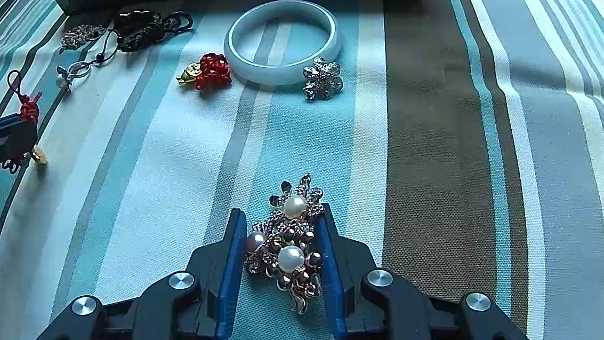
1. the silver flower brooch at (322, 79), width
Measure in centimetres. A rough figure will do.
2 centimetres
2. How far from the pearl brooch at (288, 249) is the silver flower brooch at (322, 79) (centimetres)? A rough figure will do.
I'd say 9 centimetres.
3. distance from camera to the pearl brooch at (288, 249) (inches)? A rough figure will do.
Depth: 4 inches.
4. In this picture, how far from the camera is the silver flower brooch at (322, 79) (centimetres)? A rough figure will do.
About 16 centimetres from the camera.
